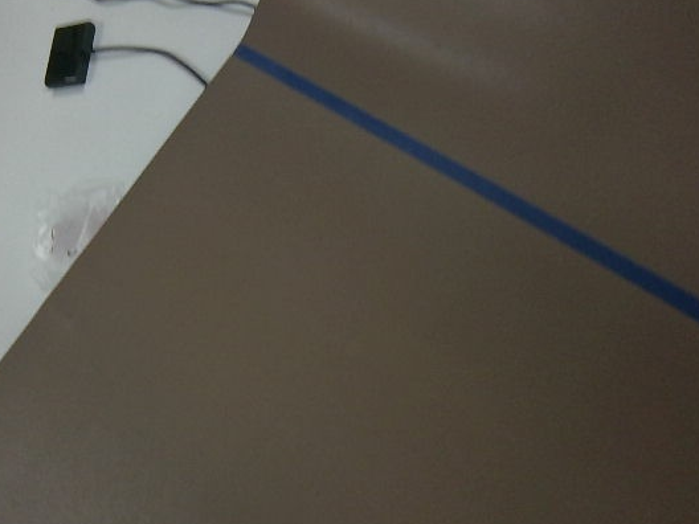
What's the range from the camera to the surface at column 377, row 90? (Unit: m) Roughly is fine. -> Its depth is about 0.40 meters.
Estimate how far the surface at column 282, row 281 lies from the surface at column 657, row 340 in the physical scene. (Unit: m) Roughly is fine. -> Straight line: 0.21 meters.
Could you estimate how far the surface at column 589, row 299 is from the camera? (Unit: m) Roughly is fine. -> Approximately 0.32 meters.
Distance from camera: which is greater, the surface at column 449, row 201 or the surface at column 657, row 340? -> The surface at column 449, row 201 lies farther out.
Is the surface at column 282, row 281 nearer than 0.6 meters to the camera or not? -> Yes.
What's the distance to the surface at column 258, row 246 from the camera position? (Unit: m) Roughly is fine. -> Roughly 0.39 meters from the viewpoint.
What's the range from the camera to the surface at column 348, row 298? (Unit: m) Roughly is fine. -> Its depth is about 0.36 meters.
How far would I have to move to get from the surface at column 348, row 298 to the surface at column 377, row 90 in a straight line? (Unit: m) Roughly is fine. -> Roughly 0.14 meters in a straight line.
